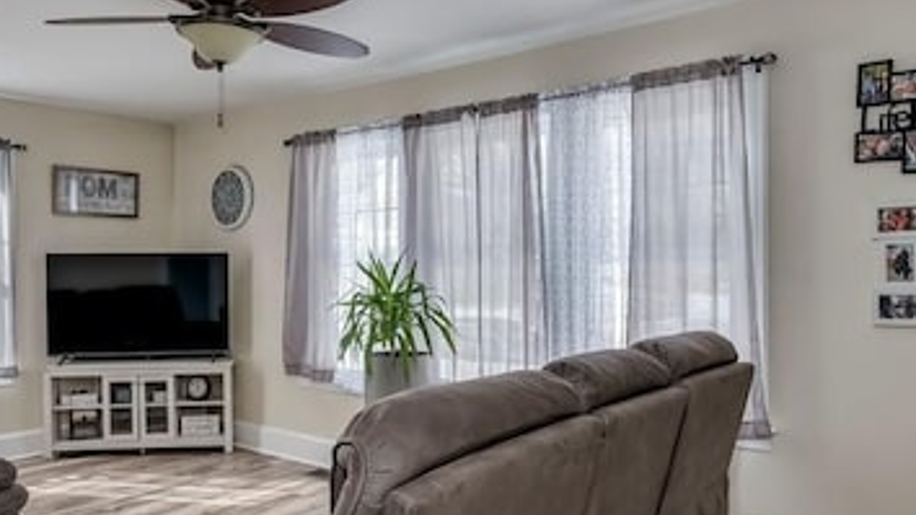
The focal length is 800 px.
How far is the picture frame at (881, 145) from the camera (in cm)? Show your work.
Opposite edges: (853, 148), (903, 147)
Physical span: about 19.2 cm
Span in pixels = sqrt((903 - 853)^2 + (148 - 147)^2) = 50 px
Depth = focal length * physical span / span in pixels = 800 * 19.2 / 50 = 307.2 cm
